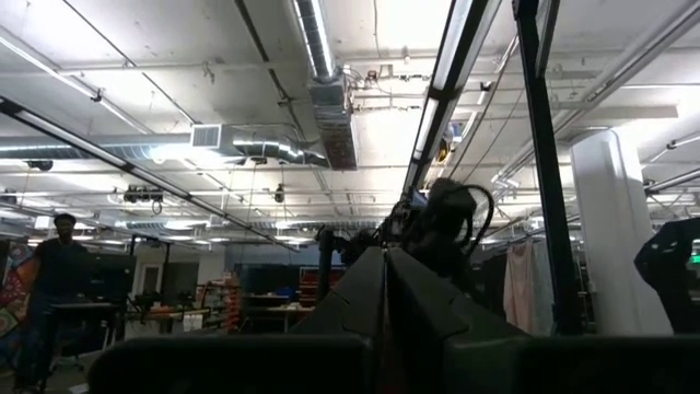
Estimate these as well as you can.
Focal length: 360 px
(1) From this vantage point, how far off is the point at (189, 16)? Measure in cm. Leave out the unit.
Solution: 235
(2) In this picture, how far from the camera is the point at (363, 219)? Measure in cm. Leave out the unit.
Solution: 547
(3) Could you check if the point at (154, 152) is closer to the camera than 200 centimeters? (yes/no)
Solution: No
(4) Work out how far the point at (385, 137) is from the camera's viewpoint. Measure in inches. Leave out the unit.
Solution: 142
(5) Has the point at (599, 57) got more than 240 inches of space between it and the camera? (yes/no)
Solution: No
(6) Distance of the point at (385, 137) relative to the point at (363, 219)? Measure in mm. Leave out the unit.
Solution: 2093
